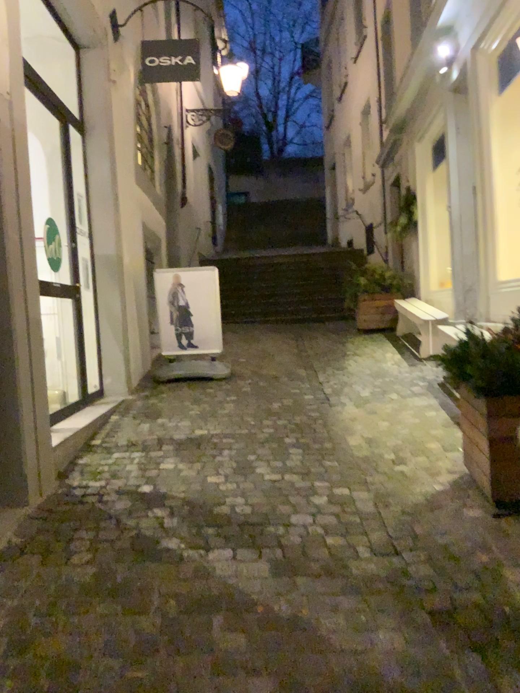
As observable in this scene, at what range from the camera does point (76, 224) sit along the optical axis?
470 cm

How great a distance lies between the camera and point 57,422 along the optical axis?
3848mm

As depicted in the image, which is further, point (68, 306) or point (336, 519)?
point (68, 306)

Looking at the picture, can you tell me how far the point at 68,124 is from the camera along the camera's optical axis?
4.61 metres

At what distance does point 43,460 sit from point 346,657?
1888 mm

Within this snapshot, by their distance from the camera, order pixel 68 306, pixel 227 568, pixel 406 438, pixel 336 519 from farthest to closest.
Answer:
pixel 68 306 > pixel 406 438 > pixel 336 519 > pixel 227 568

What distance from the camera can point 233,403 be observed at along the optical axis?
15.8 feet

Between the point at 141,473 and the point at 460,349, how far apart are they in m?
1.88

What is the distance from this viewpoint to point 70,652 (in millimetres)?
1796

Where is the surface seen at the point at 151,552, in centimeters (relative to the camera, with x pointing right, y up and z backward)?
(-45, -90, -242)

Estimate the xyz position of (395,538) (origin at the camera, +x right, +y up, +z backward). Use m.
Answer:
(0.59, -0.86, -2.49)

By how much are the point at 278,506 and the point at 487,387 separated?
114 cm

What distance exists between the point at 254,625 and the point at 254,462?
5.02 ft

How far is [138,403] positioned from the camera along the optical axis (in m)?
4.86

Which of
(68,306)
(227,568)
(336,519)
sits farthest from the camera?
(68,306)

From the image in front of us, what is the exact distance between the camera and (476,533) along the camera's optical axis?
2463 mm

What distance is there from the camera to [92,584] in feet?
7.13

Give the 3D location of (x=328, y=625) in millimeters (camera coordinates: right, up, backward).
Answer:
(231, -960, -1928)

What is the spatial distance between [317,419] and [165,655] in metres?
2.63

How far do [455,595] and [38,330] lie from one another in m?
2.31

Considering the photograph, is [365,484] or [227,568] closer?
[227,568]

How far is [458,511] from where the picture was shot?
266cm

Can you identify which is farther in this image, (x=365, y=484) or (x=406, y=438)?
(x=406, y=438)
